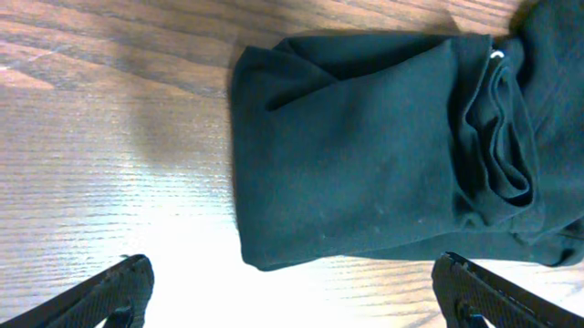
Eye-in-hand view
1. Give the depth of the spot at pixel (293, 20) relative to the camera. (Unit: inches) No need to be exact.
approximately 8 in
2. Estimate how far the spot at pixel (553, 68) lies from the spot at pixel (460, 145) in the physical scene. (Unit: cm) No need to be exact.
approximately 10 cm
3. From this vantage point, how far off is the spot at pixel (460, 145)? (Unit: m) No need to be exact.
approximately 0.22 m
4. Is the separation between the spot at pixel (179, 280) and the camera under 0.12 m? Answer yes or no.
no
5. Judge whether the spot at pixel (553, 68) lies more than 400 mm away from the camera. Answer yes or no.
no
